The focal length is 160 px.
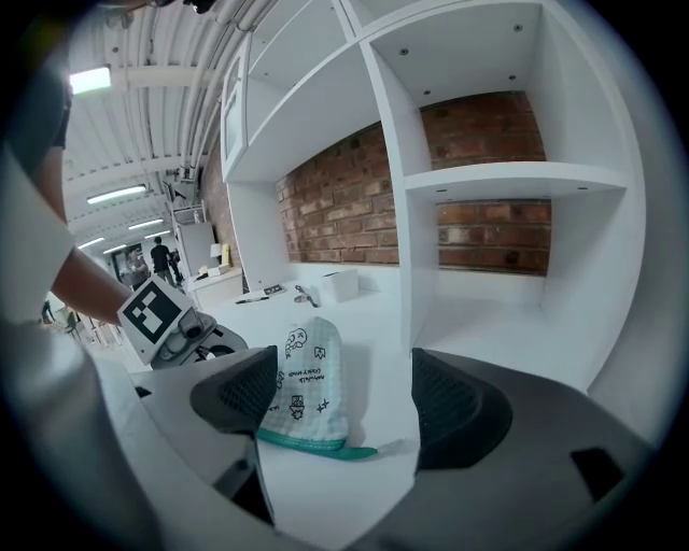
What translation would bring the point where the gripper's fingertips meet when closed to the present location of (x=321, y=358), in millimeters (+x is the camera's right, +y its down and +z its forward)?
(-24, 64, 101)

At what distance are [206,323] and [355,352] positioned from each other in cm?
23.3

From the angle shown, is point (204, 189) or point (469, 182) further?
point (204, 189)

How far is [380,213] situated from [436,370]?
20.79 inches

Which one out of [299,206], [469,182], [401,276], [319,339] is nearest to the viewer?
[469,182]

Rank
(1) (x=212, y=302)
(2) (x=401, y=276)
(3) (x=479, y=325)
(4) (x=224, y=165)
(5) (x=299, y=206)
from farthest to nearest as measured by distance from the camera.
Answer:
(1) (x=212, y=302), (5) (x=299, y=206), (4) (x=224, y=165), (3) (x=479, y=325), (2) (x=401, y=276)

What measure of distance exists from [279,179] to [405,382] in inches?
35.16

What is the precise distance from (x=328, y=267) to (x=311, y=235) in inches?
9.48

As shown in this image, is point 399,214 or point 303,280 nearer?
point 399,214

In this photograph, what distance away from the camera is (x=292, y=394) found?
17.5 cm

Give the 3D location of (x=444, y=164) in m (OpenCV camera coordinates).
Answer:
(0.272, -0.298, 0.354)

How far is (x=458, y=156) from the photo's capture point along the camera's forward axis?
1.063 ft

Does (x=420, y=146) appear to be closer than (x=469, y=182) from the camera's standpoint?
No

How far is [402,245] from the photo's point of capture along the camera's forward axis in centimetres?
19.1

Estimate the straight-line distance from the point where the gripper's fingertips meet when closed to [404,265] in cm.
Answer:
13.7

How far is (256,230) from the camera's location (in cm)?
69.2

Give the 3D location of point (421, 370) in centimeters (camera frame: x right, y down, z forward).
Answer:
(4.1, 5.2, 7.5)

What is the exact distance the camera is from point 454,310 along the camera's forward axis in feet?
1.02

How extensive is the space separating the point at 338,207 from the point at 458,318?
0.55 meters

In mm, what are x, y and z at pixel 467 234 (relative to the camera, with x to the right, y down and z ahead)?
(337, -108, 377)

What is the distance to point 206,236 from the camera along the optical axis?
2.09 metres

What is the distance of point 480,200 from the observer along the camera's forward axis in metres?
0.33

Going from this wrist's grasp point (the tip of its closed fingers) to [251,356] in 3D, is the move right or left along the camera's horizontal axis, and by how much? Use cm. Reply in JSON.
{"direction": "left", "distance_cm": 3.7}

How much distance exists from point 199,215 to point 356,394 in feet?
11.24

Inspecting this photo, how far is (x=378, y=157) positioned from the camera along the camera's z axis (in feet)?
1.51

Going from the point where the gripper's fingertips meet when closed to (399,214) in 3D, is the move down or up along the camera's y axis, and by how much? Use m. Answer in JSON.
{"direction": "up", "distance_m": 0.123}

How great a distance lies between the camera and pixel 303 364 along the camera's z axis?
19.8cm
